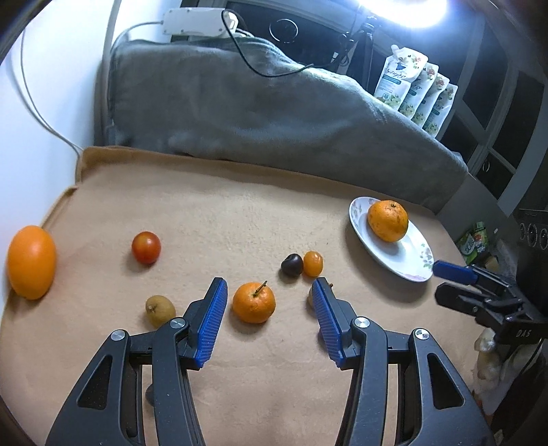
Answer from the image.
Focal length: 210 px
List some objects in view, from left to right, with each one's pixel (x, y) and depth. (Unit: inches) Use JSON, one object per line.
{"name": "red tomato", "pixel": [146, 246], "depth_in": 6.8}
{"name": "brown kiwi fruit", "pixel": [159, 310], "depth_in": 5.5}
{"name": "gray cloth", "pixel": [201, 99], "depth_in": 9.7}
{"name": "large orange fruit", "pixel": [252, 302], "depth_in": 6.5}
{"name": "dark purple fruit", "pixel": [292, 266], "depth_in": 8.5}
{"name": "small orange tomato", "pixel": [313, 263], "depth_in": 8.9}
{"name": "large orange fruit", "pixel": [388, 220], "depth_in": 11.1}
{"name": "white plate", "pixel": [411, 258], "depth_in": 11.7}

